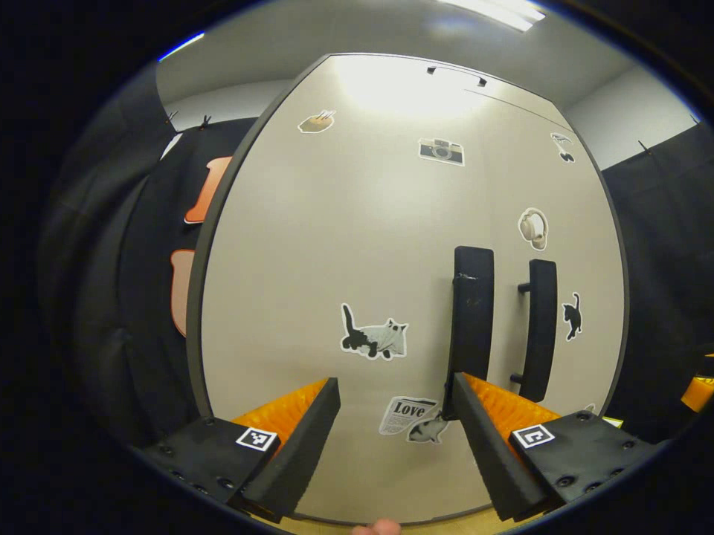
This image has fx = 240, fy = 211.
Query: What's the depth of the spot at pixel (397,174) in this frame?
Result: About 20.9 cm
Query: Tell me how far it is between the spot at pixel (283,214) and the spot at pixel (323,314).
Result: About 10.5 cm
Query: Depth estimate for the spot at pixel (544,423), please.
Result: About 5.2 cm
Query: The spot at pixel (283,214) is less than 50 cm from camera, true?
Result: Yes
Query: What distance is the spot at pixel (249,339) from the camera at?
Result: About 17.7 cm
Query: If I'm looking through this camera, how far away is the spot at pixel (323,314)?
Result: About 18.1 cm
